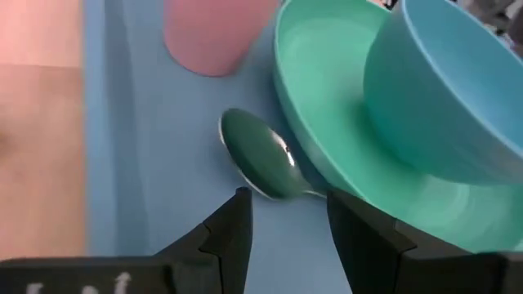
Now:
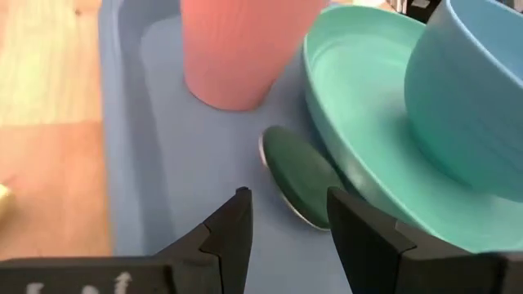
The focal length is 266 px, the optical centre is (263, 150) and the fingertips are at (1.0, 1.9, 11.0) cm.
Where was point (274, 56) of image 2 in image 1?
[247, 33]
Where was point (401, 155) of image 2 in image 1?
[356, 137]
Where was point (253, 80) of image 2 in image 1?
[228, 52]
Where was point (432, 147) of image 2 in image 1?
[382, 133]
